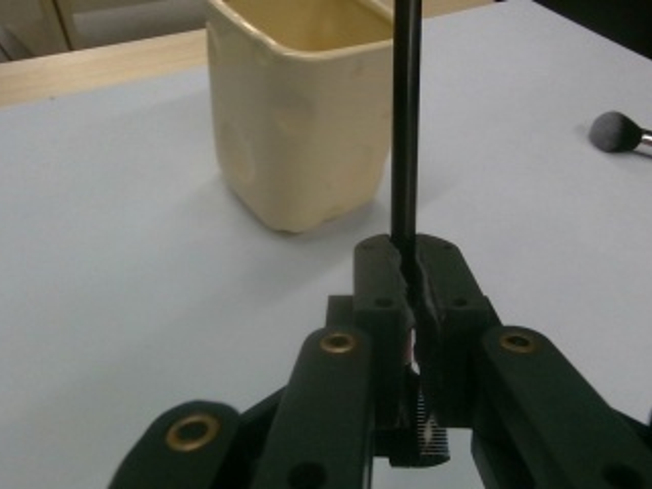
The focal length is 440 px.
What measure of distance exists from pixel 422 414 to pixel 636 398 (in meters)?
0.188

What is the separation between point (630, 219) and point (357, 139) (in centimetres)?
22.5

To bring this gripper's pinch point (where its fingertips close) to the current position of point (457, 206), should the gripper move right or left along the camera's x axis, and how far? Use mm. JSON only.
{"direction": "right", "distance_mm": 70}

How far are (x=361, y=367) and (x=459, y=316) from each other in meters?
0.021

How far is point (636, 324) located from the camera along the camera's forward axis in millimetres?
241

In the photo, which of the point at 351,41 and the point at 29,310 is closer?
the point at 29,310

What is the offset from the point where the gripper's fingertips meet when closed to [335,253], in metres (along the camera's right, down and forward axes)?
(-0.013, -0.002, 0.140)

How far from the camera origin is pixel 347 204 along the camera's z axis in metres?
0.258

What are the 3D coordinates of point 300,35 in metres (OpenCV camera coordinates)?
(-0.014, -0.118, 0.250)

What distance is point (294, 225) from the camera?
24.3 centimetres

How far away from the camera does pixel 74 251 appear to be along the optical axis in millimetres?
234

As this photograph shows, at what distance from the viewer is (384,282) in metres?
0.087

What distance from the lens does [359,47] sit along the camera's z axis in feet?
0.602

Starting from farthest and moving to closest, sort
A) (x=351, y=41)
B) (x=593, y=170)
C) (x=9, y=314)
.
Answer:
(x=593, y=170)
(x=351, y=41)
(x=9, y=314)

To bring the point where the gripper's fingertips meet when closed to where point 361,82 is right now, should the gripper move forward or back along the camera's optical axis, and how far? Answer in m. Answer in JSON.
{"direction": "forward", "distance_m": 0.082}

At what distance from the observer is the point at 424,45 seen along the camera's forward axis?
44.9 centimetres

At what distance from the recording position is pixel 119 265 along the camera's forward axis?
231mm

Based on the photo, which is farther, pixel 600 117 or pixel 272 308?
pixel 600 117

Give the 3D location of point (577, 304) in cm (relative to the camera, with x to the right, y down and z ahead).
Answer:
(14.7, 3.5, 24.6)

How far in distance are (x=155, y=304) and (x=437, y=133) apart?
24.2cm

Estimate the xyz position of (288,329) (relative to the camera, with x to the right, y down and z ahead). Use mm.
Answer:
(-18, 41, 217)

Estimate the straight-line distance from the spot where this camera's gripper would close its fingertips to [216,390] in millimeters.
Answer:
118

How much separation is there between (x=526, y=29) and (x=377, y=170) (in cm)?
40.7

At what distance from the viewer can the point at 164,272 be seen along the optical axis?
232mm

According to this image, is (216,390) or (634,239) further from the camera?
(634,239)

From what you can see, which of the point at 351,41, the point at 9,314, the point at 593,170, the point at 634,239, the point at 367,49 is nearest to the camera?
the point at 367,49

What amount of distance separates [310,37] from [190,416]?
0.239m
